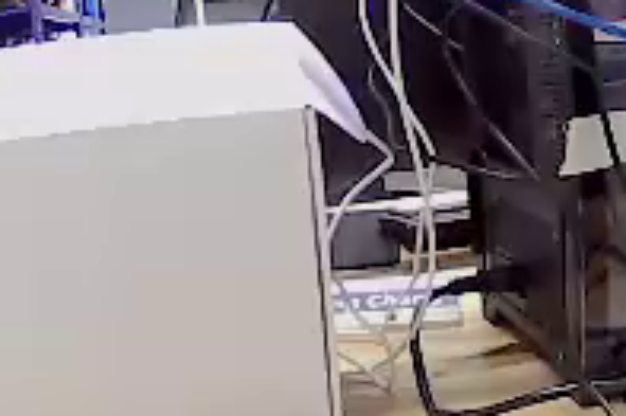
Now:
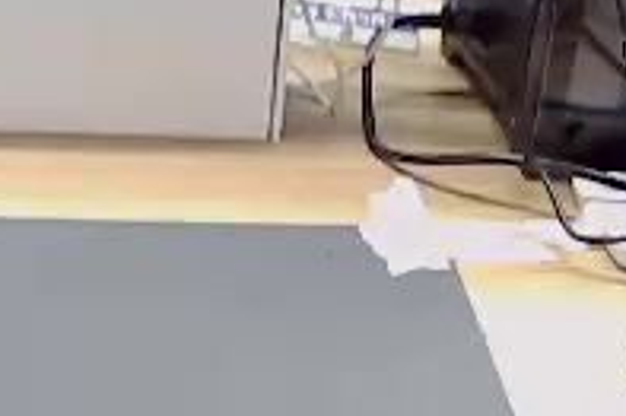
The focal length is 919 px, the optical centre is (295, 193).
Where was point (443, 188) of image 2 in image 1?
out of view
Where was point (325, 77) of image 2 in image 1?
[377, 360]
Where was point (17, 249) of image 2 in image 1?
out of view
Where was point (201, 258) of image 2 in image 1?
out of view
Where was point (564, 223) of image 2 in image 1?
out of view
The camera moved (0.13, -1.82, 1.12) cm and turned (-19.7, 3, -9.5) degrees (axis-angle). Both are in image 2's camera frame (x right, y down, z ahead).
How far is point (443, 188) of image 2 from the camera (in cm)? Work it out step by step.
Same point in image 1: out of view, so can't triangulate
Estimated depth ≈ 49.7 cm
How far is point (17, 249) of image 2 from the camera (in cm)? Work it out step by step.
Same point in image 1: out of view, so can't triangulate
Estimated depth ≈ 41.5 cm
